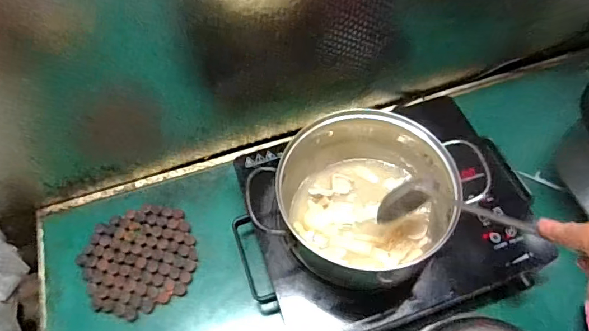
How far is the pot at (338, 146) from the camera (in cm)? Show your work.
Edges: (244, 198), (463, 198)
Physical size ≈ 28.8 cm
Size in the image = 463 - 244 = 219 px
Focal length ≈ 440 px
Depth = focal length × physical size / size in the image = 440 × 28.8 / 219 = 57.9 cm
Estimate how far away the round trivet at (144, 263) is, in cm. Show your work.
Edges: (86, 287), (195, 239)
Physical size ≈ 18.5 cm
Size in the image = √((195 - 86)² + (287 - 239)²) = 119 px
Depth = focal length × physical size / size in the image = 440 × 18.5 / 119 = 68.4 cm
